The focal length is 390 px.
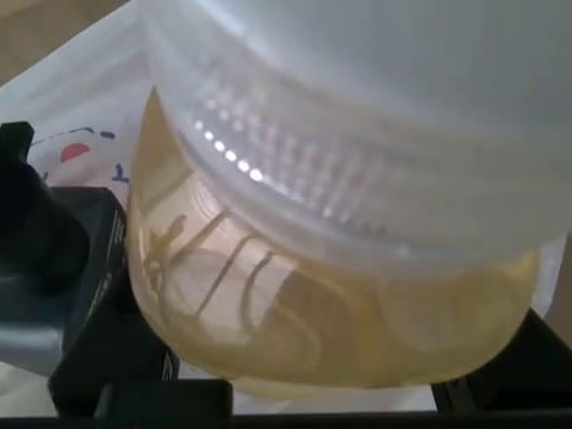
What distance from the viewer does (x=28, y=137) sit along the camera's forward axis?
0.115 meters

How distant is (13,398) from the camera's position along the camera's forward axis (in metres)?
0.172

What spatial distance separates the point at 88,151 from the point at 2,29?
0.337 metres

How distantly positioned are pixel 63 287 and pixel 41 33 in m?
0.351

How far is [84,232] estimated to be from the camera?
4.94 inches

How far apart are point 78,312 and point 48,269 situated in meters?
0.018

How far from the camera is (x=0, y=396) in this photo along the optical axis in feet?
0.562

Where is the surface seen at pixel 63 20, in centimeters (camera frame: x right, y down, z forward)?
(-22.3, -19.5, 37.0)

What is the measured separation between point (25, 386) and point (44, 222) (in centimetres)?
11.6

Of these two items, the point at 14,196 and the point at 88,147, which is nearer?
the point at 14,196

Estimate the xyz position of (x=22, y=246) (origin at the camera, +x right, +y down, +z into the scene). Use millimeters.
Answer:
(-75, 9, 104)

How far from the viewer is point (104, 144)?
0.146 m

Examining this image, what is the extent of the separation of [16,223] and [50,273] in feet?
0.070

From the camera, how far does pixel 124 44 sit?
0.138 metres

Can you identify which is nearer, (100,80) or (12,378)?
(100,80)

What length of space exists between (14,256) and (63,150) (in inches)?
1.92

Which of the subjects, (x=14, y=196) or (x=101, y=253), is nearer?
(x=14, y=196)

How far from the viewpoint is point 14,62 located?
33.1cm

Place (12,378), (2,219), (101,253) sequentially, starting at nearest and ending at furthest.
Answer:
(2,219), (101,253), (12,378)

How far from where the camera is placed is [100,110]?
14.1 cm

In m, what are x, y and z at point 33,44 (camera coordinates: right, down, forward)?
(-0.239, -0.161, 0.346)

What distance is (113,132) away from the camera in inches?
5.79

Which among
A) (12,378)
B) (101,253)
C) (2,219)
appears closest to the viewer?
(2,219)
